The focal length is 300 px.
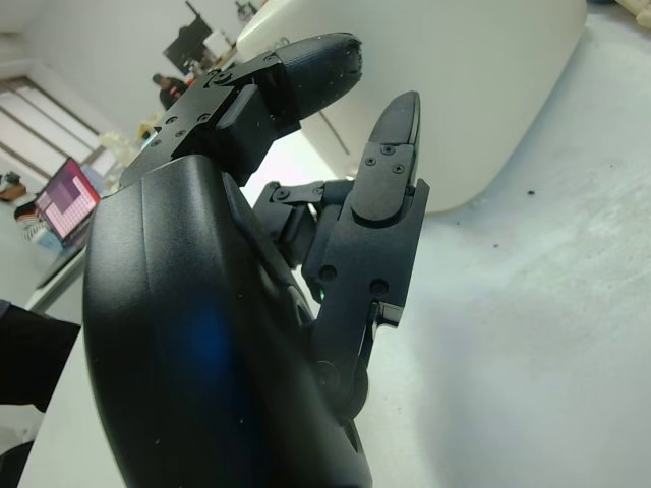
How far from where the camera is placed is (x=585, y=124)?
167 millimetres

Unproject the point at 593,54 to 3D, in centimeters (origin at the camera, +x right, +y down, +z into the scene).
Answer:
(17.8, -11.7, 18.9)

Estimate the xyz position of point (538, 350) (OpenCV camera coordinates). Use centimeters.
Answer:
(9.1, 4.7, 12.4)

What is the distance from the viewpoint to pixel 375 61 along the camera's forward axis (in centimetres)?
14.5

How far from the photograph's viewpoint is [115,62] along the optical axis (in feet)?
10.29

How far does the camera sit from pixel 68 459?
330 mm

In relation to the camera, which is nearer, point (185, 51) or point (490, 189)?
point (490, 189)

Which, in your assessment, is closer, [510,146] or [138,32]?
[510,146]

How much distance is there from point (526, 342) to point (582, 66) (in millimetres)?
185

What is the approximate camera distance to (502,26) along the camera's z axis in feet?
0.50

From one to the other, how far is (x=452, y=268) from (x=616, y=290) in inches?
2.66

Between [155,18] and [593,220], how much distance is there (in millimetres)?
3844

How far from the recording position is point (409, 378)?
151 millimetres

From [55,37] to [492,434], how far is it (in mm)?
4506

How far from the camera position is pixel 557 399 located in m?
0.11

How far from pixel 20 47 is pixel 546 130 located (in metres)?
4.71

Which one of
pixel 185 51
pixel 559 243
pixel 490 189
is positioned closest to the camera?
pixel 559 243

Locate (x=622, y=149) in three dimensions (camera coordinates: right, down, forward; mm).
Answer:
(151, -43, 146)

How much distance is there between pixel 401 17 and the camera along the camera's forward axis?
0.14 meters

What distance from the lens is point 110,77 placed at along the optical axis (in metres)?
3.23

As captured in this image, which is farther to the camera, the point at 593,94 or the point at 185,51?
the point at 185,51

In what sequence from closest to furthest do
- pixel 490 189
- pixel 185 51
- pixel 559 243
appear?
pixel 559 243
pixel 490 189
pixel 185 51

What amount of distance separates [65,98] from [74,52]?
561 mm
